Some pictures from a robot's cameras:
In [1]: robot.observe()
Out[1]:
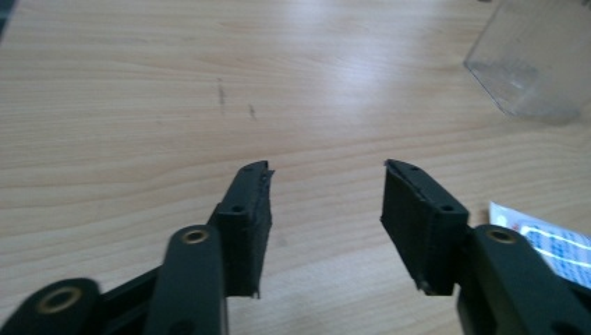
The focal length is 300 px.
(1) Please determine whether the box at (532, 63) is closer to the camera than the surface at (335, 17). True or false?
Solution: true
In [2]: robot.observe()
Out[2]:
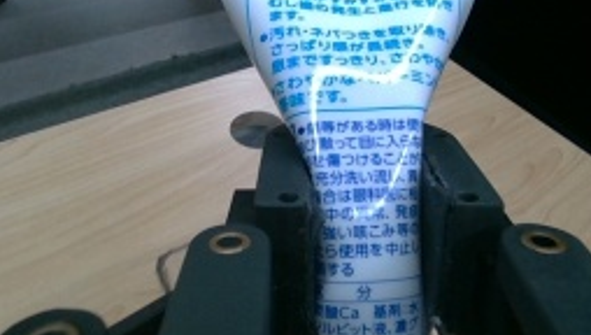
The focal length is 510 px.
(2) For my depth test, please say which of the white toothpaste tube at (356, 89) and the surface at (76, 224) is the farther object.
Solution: the surface at (76, 224)
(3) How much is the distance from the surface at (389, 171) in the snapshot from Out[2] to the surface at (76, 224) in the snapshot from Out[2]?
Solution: 31.8 cm
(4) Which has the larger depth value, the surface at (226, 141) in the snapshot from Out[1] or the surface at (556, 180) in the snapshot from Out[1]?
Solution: the surface at (556, 180) in the snapshot from Out[1]
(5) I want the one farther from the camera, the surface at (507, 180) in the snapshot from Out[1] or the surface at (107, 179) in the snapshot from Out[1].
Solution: the surface at (507, 180) in the snapshot from Out[1]
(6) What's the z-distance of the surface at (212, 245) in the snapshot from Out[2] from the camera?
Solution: 7.1 cm
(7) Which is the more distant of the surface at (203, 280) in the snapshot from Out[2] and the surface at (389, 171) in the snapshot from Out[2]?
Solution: the surface at (389, 171) in the snapshot from Out[2]
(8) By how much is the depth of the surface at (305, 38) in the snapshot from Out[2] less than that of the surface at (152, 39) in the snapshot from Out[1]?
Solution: 15.9 cm
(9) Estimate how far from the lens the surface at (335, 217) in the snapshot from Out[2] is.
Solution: 8.8 cm
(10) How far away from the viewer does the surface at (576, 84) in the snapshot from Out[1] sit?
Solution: 26.0 cm
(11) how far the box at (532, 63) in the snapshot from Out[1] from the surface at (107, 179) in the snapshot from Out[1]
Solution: 32.7 cm
